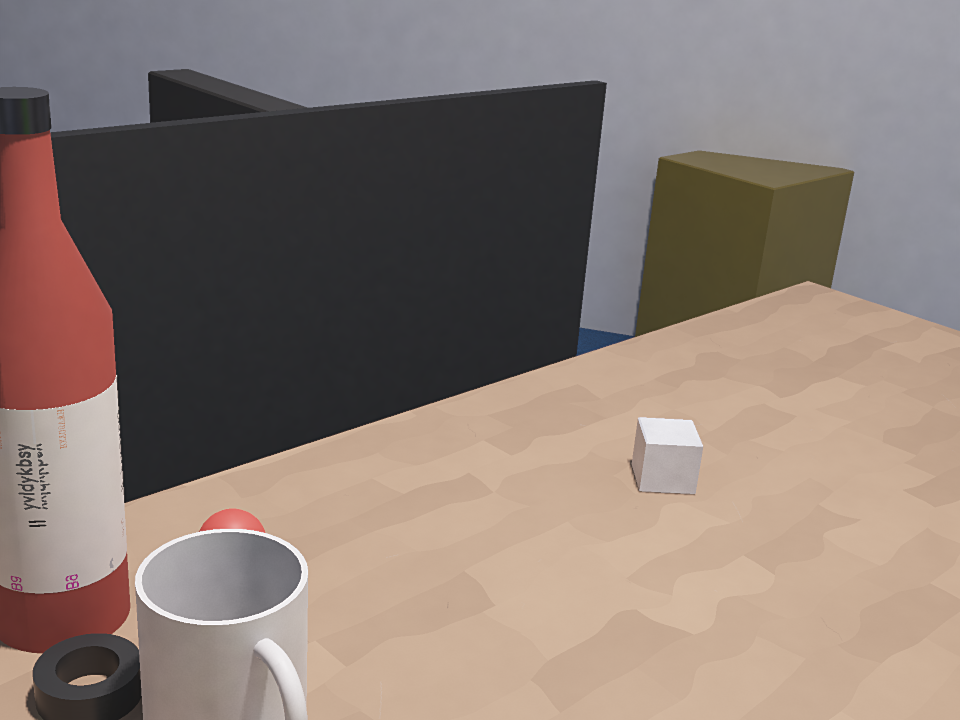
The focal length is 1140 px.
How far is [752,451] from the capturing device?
0.919 metres

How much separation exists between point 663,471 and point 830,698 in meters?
0.232

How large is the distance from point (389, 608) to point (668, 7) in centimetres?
287.1

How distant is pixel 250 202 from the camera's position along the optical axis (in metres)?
1.186

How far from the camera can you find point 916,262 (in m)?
3.332

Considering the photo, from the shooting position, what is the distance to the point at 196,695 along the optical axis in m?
0.532

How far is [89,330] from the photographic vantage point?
57.7 cm

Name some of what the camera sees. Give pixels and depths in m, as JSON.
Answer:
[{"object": "bottle", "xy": [53, 408], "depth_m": 0.576}, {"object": "block", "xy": [666, 456], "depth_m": 0.832}]

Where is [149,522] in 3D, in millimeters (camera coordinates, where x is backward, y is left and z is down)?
(-761, 221, 108)

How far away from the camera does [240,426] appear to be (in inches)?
50.26

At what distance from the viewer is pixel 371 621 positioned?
67.8 cm

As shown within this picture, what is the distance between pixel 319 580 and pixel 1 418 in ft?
0.740

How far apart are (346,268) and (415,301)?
0.123 meters

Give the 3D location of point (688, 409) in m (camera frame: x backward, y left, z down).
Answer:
(-0.984, -0.180, 0.043)

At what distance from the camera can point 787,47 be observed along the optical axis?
10.525 ft

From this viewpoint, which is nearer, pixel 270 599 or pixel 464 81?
pixel 270 599

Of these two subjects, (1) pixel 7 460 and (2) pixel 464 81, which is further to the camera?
(2) pixel 464 81

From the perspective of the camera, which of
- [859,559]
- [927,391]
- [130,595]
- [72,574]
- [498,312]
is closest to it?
[72,574]
